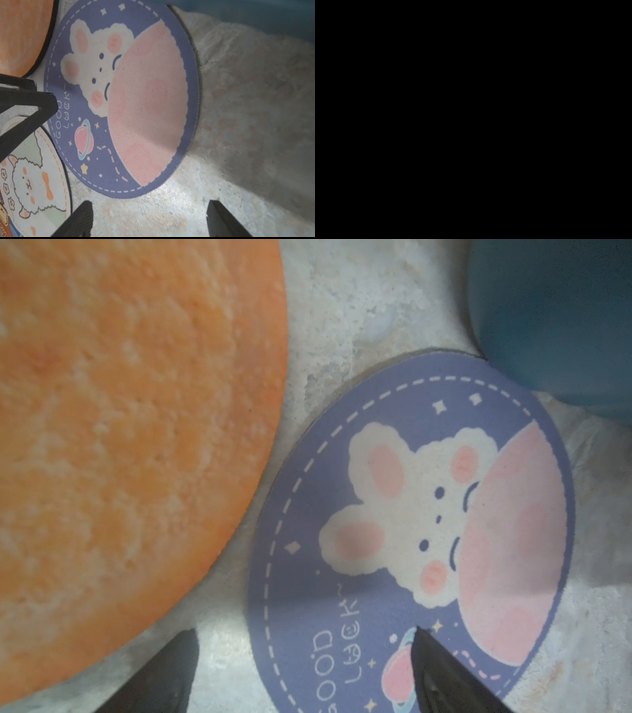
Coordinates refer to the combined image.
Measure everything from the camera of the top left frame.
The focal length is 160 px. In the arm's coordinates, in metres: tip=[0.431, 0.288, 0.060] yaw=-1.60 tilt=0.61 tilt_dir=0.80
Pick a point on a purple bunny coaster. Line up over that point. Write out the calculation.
Purple bunny coaster: pixel (125, 92)
Where the gripper would land: (174, 176)
Error right in the image ≈ -0.047 m
Error up in the image ≈ 0.064 m
Image right, in the arm's axes = (cos(yaw), sin(yaw)) = (cos(-1.60), sin(-1.60)) = (-0.029, -1.000)
Image up, in the arm's axes = (-sin(yaw), cos(yaw)) = (1.000, -0.029)
Move = error right · image right + error up · image up = -0.047 · (-0.029, -1.000) + 0.064 · (1.000, -0.029) = (0.065, 0.045) m
New position = tip + move = (0.431, 0.288) + (0.065, 0.045) = (0.496, 0.333) m
Length of the move = √(0.065² + 0.045²) = 0.079 m
Lined up to begin with (within 0.02 m)? 0.079 ≥ 0.02, so no
